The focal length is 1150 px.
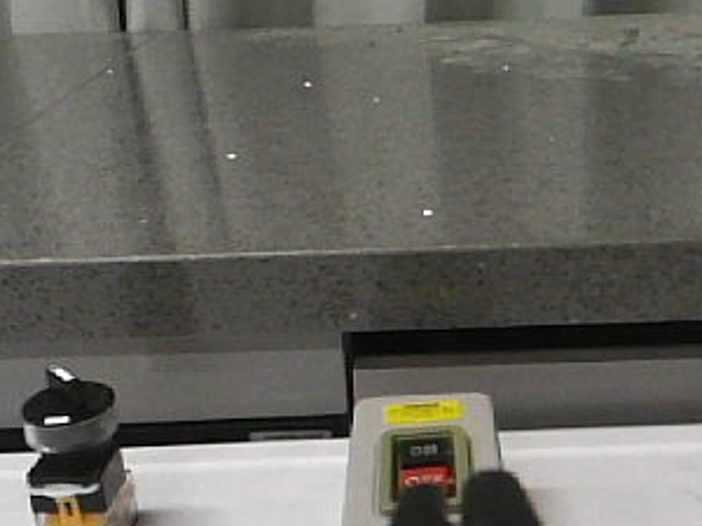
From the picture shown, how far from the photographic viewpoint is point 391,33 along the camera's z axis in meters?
1.055

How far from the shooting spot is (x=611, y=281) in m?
0.510

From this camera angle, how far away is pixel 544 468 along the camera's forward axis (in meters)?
0.513

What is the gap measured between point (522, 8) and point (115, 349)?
0.723 meters

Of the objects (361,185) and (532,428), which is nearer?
(532,428)

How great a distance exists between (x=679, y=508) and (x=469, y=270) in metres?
0.136

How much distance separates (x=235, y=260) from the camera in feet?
1.701

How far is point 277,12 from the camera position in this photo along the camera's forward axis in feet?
3.746

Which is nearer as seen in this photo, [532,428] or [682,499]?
[682,499]

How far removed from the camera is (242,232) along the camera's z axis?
547 millimetres

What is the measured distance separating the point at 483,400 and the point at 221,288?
133 millimetres

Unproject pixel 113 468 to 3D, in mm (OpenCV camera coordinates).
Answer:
(-93, 81, 466)

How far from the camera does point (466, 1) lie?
113.8 cm

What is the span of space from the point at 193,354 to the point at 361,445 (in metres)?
0.131

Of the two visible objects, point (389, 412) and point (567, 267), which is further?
point (567, 267)

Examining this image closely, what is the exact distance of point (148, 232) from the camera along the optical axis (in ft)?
1.819

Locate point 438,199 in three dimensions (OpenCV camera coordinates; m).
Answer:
(0.045, -0.032, 0.583)

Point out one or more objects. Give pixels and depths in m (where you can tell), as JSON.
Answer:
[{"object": "red button", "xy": [427, 478]}, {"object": "black-knobbed switch", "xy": [76, 468], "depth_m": 0.453}]
